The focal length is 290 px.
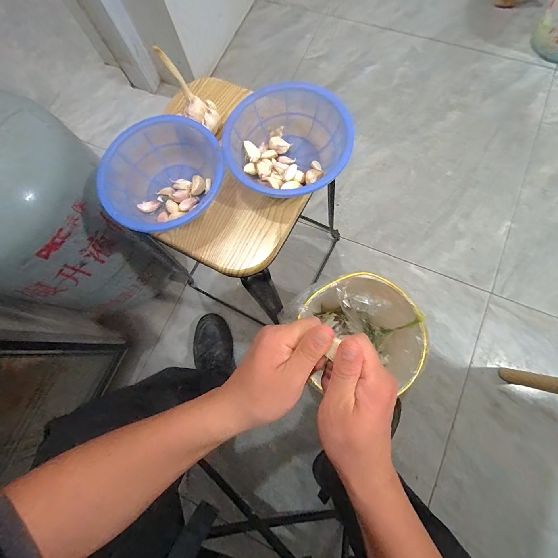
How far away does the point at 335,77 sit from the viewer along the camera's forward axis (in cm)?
101.1

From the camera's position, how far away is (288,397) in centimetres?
23.8

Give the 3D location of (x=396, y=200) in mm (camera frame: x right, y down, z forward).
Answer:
(360, -240, 875)

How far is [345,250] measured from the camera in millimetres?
830

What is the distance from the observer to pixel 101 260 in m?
0.520

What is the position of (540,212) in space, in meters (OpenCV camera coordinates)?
(0.762, -0.195, 0.834)

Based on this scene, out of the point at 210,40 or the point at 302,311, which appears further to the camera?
the point at 210,40

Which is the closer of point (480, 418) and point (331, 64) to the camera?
point (480, 418)

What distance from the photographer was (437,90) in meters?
0.981

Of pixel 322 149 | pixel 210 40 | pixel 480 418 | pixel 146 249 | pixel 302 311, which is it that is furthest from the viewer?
pixel 210 40

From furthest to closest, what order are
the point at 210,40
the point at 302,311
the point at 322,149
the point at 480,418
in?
the point at 210,40 → the point at 480,418 → the point at 302,311 → the point at 322,149

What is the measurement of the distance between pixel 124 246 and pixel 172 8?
75.8 centimetres

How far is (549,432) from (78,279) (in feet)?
3.630

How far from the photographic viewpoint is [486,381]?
2.417 ft

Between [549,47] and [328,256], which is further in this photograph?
[549,47]

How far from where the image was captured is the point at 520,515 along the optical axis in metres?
0.685

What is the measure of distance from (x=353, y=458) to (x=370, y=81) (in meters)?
1.166

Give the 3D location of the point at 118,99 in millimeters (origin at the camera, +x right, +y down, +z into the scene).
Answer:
(-601, -670, 1068)

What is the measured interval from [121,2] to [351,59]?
73.8 centimetres

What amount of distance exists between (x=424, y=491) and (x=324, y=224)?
2.416 ft

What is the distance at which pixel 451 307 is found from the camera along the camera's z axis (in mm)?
798

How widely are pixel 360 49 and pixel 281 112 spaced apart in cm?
91.9

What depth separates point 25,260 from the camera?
414 millimetres
